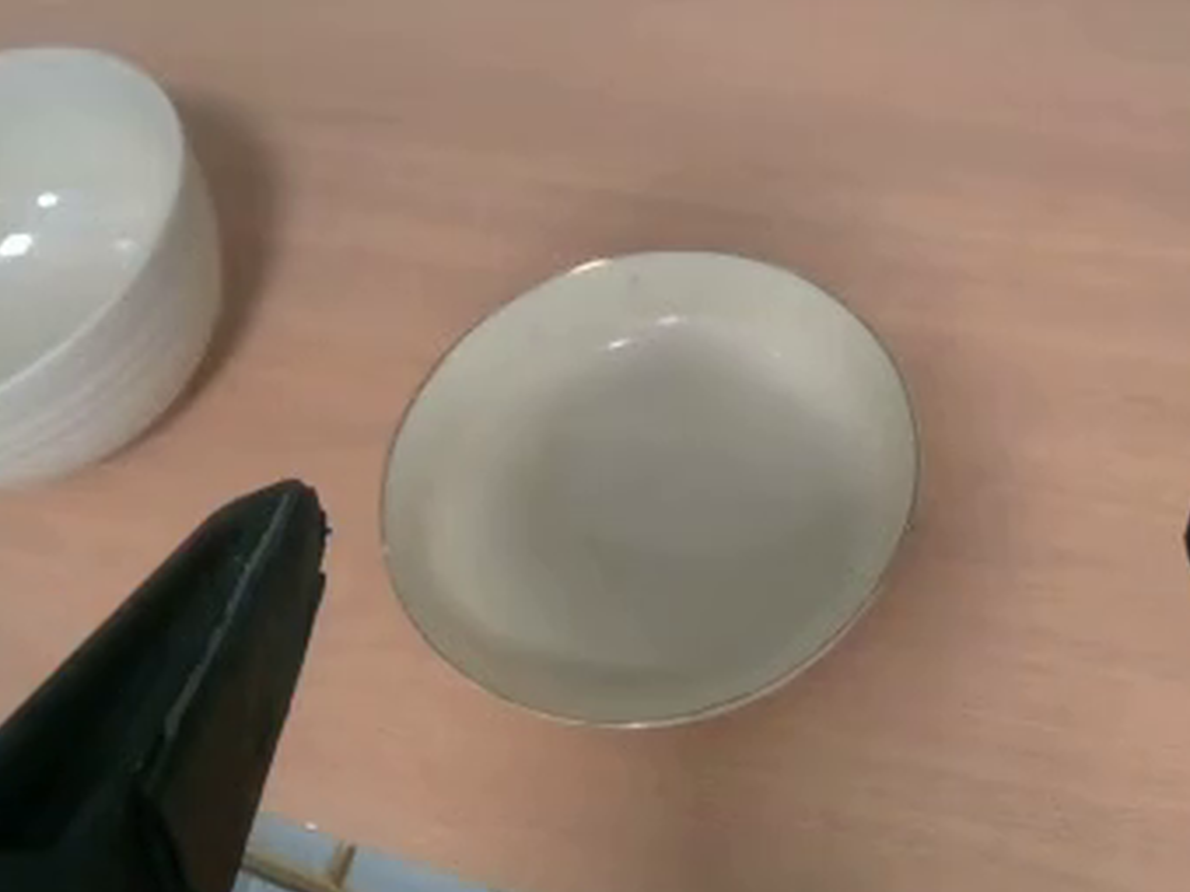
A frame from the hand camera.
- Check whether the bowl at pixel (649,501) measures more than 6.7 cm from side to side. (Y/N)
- Y
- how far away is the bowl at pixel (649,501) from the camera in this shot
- Looks like 12.7 in.
